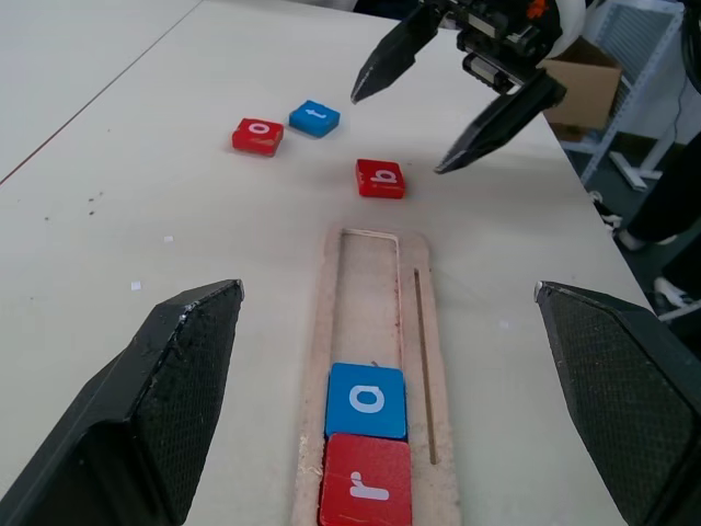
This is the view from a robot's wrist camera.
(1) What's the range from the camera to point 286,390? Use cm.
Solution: 18.5 cm
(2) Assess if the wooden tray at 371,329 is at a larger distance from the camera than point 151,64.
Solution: no
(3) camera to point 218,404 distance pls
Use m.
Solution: 0.087 m
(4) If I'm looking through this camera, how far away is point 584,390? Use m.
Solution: 0.082 m
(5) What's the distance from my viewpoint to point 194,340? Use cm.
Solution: 7.6 cm
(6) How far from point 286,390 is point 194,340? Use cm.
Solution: 11.6 cm
